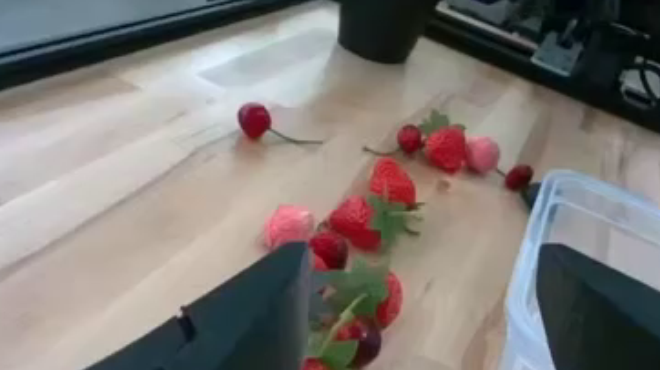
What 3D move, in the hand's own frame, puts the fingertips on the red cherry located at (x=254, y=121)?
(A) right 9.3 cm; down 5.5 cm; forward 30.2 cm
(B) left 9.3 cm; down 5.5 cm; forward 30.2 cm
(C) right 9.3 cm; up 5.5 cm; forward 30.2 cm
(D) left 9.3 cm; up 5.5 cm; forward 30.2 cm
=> (B) left 9.3 cm; down 5.5 cm; forward 30.2 cm
